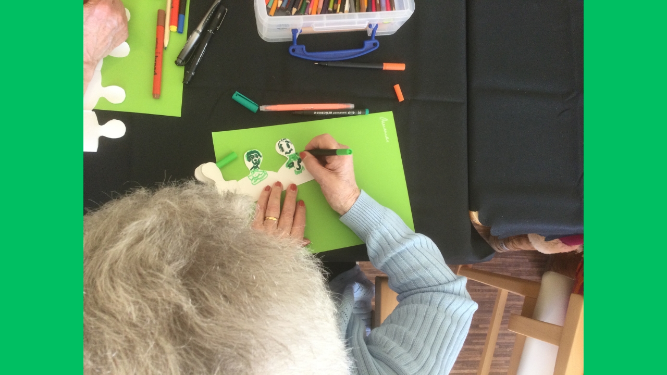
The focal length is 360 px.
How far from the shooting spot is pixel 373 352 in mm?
646

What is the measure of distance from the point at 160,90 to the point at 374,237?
0.52 meters

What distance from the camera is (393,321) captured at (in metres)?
0.70

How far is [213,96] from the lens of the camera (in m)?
0.73

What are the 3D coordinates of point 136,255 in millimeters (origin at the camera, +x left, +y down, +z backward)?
(217, 76, -393)

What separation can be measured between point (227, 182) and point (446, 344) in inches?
20.5

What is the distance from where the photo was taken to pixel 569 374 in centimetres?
70

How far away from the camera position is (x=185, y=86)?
729mm

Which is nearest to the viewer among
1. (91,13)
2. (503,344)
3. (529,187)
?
(91,13)

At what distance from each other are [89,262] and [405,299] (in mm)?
568

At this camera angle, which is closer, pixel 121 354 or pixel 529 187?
pixel 121 354

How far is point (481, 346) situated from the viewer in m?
1.51

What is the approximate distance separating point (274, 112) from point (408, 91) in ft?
0.97

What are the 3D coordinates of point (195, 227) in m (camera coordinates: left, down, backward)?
(0.17, 0.05, -0.44)

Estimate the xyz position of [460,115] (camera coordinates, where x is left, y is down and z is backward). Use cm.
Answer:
(-28, -16, -78)

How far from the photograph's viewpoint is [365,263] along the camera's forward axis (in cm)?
142

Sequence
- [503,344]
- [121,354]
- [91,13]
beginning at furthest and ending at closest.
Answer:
1. [503,344]
2. [91,13]
3. [121,354]

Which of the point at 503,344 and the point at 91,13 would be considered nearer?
the point at 91,13

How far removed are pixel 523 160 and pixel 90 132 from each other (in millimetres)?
893

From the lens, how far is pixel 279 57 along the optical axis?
766 millimetres

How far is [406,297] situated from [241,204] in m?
0.42

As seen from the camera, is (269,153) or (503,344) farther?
(503,344)

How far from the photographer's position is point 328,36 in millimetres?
782
